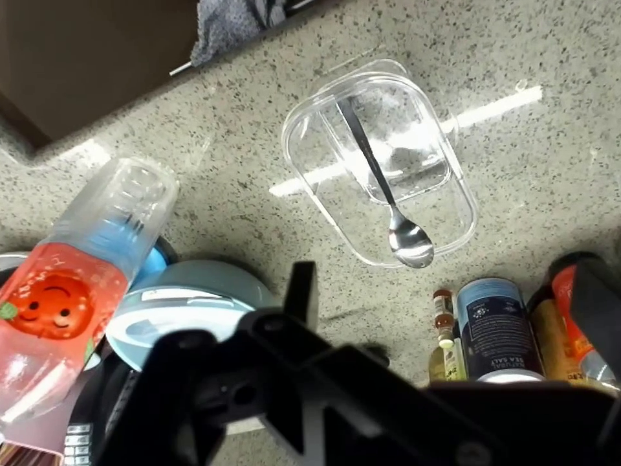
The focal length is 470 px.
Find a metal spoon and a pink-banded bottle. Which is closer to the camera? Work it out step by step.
Metal spoon: at (411, 244), depth ≈ 45.6 cm
Pink-banded bottle: at (32, 338), depth ≈ 33.9 cm
Comparison: 33.9 < 45.6
Closer: pink-banded bottle
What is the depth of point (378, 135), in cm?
47.4
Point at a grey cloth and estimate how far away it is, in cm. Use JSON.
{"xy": [233, 20], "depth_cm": 48.0}
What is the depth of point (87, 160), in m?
0.511
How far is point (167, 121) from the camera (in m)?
0.474
